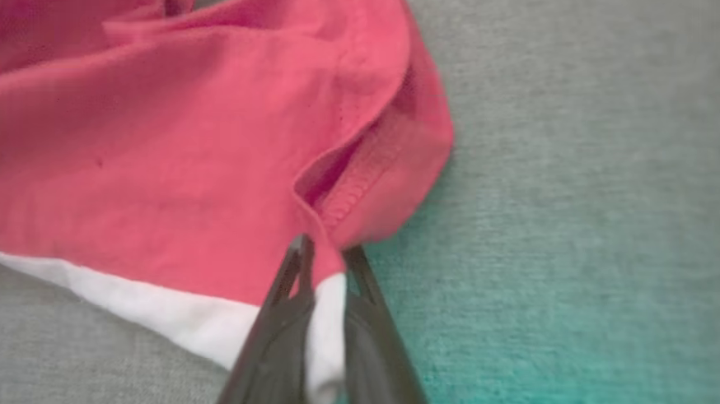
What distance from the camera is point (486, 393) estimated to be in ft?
0.301

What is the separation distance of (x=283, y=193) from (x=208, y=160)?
0.028m

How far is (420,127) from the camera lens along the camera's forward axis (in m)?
0.106

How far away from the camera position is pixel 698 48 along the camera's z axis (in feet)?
0.382

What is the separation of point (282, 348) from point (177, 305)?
0.053 metres

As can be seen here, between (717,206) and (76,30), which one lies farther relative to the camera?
(76,30)

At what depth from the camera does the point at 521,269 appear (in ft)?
0.330

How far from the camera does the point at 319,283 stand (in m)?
0.085

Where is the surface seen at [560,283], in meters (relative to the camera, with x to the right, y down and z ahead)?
(0.046, 0.019, 0.098)

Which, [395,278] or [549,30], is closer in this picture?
[395,278]

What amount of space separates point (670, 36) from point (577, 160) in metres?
0.049

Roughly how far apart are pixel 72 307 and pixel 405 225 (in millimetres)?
110

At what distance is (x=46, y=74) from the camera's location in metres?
0.117

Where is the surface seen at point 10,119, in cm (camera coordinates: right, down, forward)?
(-11.2, -2.7, 11.8)

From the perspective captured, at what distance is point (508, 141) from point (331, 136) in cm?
4.8

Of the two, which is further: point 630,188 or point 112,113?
point 112,113

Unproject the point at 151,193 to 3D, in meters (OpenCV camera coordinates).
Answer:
(-0.065, -0.003, 0.121)

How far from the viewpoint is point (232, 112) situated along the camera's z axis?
0.395 ft

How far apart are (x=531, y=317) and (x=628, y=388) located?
0.023 meters

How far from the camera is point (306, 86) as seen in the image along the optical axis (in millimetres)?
114

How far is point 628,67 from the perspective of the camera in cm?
11.8
